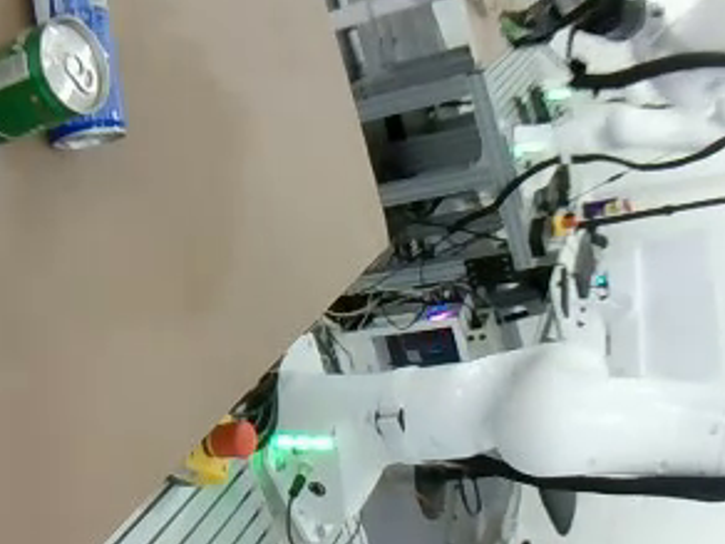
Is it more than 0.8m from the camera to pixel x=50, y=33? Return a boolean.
false
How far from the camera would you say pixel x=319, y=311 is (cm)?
95.1
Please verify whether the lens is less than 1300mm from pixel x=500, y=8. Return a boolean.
false
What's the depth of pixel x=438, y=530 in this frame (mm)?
3619
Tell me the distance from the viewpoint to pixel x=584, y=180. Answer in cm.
326.9
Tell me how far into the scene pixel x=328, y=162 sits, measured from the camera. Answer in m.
1.030
